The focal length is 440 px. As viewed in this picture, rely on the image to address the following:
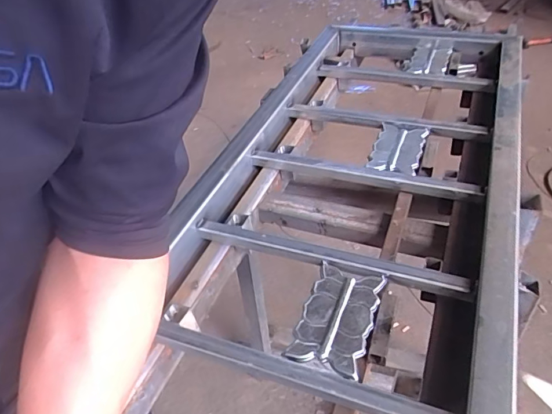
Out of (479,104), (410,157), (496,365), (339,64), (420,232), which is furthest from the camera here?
(339,64)

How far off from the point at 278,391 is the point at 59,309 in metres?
1.102

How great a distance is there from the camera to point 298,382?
0.423 m

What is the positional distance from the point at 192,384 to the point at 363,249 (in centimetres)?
93.9

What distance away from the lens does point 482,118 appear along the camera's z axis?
780 millimetres

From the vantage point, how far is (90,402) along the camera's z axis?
31.0cm

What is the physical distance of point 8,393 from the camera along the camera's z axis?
42.3cm

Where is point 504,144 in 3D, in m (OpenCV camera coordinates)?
(0.340, -0.092, 0.639)

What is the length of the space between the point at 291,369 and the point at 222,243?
0.227 meters

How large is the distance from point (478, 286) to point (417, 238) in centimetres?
14.9

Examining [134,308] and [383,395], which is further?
[383,395]

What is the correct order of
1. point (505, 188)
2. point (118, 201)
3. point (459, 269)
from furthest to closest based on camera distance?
point (505, 188), point (459, 269), point (118, 201)

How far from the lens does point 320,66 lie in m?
0.992

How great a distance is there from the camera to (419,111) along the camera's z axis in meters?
2.667

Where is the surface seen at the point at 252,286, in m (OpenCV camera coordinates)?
(-0.055, 0.187, 1.018)

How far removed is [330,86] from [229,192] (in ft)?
1.373

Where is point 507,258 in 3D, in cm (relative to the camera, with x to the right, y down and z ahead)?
(26.7, 6.0, 49.1)

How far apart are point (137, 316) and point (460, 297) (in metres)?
0.351

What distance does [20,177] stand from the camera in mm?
222

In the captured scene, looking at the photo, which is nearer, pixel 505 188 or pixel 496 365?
pixel 496 365

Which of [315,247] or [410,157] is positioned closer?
[315,247]

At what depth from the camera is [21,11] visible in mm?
183

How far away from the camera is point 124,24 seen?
0.689ft
